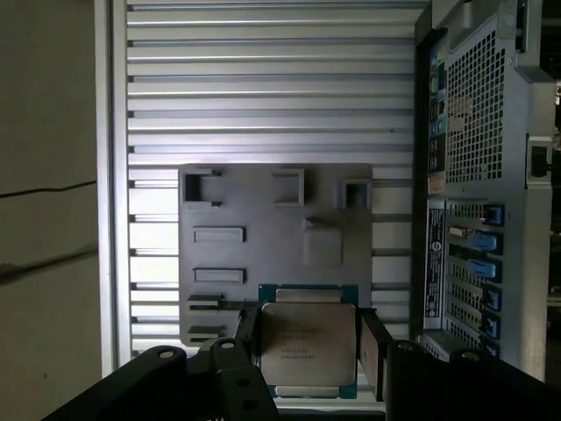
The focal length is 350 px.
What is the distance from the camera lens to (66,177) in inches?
48.09

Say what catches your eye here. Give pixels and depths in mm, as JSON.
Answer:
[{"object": "ribbed aluminium table", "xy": [262, 80], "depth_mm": 391}, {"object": "flat grey plastic tray", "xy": [262, 210], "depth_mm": 390}, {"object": "small thin square cpu", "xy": [307, 351], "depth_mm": 156}]

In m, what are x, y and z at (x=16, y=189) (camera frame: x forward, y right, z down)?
(1.222, -0.945, -0.088)

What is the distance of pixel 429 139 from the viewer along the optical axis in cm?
36.9

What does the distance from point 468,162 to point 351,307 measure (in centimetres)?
20.8

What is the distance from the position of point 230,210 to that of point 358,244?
0.150 meters

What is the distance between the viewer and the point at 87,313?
1249 mm

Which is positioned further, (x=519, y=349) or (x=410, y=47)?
(x=410, y=47)

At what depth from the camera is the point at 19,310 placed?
1255mm

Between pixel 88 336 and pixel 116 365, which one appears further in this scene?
pixel 88 336

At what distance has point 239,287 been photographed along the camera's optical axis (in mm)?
393

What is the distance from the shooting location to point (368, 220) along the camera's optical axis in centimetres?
39.1

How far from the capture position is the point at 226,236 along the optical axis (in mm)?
383

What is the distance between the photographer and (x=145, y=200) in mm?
398

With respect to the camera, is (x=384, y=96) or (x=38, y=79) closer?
(x=384, y=96)

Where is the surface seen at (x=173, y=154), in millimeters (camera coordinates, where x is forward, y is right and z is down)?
(396, -123, -68)

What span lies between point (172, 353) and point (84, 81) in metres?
1.387

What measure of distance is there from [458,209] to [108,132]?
391 millimetres
